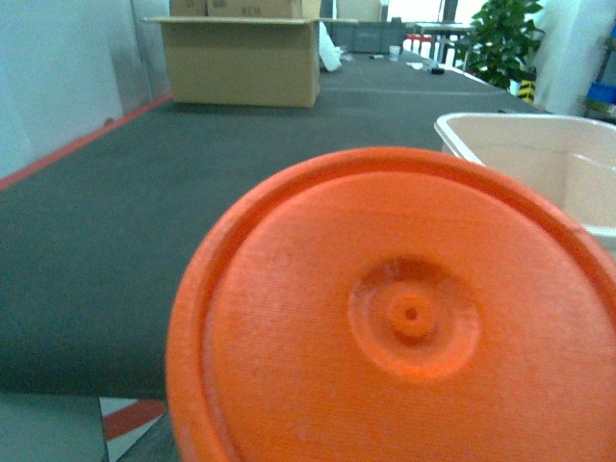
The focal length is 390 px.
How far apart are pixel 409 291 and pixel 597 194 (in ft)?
1.842

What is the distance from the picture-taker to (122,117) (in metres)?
1.130

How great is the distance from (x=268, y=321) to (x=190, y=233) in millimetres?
504

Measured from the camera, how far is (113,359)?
379 millimetres

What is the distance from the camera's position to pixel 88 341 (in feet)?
1.267

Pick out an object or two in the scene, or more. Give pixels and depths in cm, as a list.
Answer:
- capacitor (404,319): 7.5 cm

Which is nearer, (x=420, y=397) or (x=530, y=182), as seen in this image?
(x=420, y=397)

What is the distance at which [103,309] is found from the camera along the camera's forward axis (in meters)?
0.415

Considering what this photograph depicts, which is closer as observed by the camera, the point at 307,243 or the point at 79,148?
the point at 307,243

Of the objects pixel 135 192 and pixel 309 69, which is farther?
pixel 309 69

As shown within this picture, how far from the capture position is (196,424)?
6.7 cm

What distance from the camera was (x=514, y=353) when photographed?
0.236 feet

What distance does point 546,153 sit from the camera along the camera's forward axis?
553 mm

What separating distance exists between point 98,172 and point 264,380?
80.2cm

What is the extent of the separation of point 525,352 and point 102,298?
1.484ft

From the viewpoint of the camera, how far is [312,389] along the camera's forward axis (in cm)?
7.0

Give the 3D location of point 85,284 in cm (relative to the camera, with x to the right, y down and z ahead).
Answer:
(-26.6, 5.0, 44.8)

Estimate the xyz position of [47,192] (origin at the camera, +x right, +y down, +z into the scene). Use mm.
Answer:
(-458, -83, 663)
